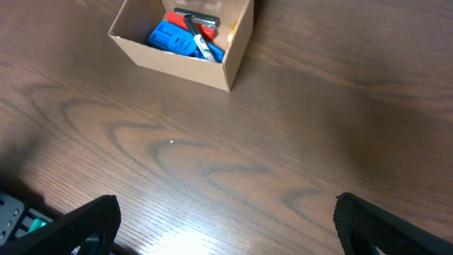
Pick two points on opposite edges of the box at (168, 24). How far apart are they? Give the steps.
Real size ≈ 21.1 cm
Edge pixels: (119, 10), (245, 47)
Size in the image = √((245 − 119)² + (47 − 10)²) = 131 px
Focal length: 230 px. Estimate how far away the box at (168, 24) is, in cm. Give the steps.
Depth = focal length × real size ÷ size in the image = 230 × 21.1 ÷ 131 = 37.0 cm
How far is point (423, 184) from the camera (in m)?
0.344
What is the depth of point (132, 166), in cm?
39.7
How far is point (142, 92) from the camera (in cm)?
43.1
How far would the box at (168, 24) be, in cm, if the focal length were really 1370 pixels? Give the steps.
Depth = focal length × real size ÷ size in the image = 1370 × 21.1 ÷ 131 = 220.7 cm
